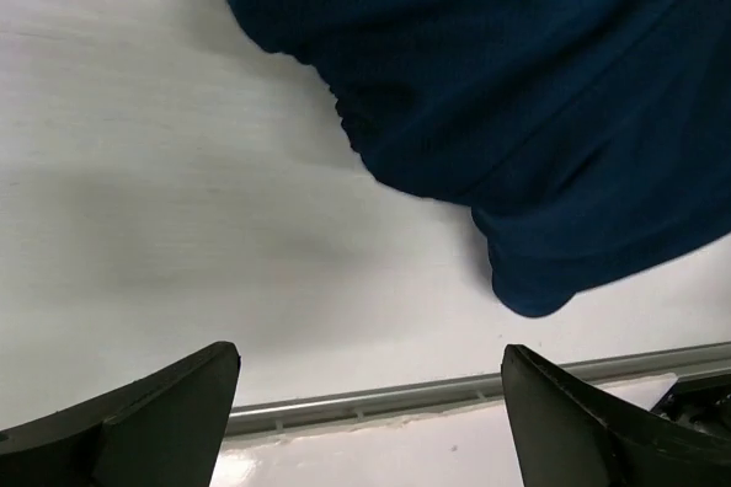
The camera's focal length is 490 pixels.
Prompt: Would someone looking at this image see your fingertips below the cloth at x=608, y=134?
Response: Yes.

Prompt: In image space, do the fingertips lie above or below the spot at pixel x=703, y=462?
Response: Above.

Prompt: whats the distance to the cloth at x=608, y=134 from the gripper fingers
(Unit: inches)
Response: Approx. 4.4 inches.

